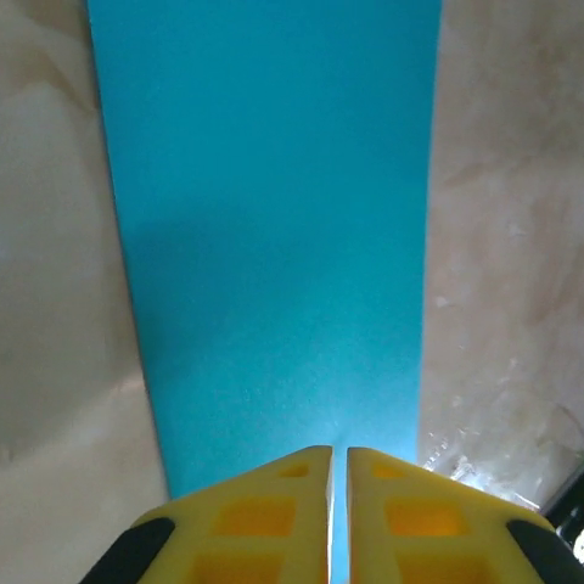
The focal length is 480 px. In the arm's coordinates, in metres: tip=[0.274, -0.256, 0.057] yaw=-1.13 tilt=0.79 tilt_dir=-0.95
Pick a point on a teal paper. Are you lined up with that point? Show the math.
Teal paper: pixel (269, 122)
Where the gripper would land if it went straight down: (224, 392)
Offset right in the image ≈ 0.016 m
Offset up in the image ≈ 0.065 m
Image right, in the arm's axes = (cos(yaw), sin(yaw)) = (cos(-1.13), sin(-1.13)) = (0.427, -0.904)
Image up, in the arm's axes = (-sin(yaw), cos(yaw)) = (0.904, 0.427)
Move = offset right × image right + offset up × image up = 0.016 × (0.427, -0.904) + 0.065 × (0.904, 0.427) = (0.066, 0.013) m
New position = tip + move = (0.274, -0.256) + (0.066, 0.013) = (0.340, -0.243) m
Length of the move = √(0.066² + 0.013²) = 0.067 m
Lined up (within 0.02 m)? 0.067 ≥ 0.02, so no
